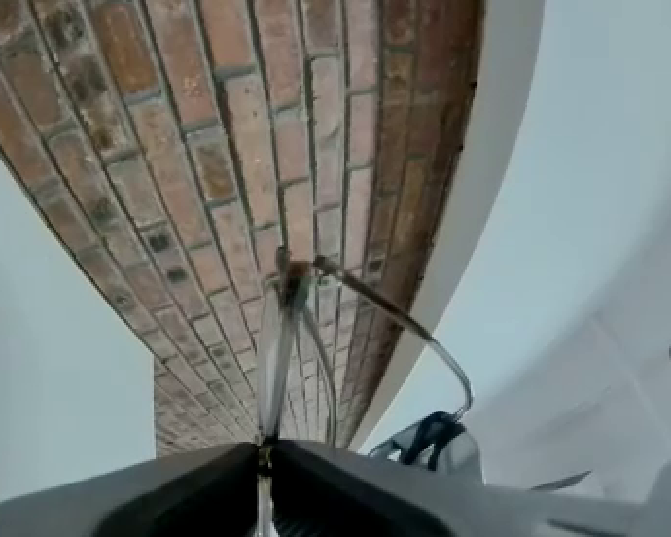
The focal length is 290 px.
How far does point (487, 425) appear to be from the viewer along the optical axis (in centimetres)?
109.3

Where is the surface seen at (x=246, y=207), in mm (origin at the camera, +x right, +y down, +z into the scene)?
(-142, -102, 460)

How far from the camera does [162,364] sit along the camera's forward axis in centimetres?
62.4

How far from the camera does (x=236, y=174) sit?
1.368ft

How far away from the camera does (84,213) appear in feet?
1.082

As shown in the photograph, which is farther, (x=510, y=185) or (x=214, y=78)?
(x=510, y=185)

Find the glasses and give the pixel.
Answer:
(298, 325)

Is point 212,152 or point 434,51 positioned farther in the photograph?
point 434,51

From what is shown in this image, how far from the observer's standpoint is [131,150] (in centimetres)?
31.9

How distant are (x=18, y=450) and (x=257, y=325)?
546 mm

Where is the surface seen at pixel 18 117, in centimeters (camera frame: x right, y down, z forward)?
(-36.7, -20.5, 21.3)

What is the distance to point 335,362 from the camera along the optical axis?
104.5 cm

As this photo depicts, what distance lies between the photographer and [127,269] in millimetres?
422

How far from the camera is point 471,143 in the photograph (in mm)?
497

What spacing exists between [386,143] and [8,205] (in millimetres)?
573

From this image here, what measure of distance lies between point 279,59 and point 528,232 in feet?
1.724

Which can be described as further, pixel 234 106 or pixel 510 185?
pixel 510 185

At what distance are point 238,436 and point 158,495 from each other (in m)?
1.409
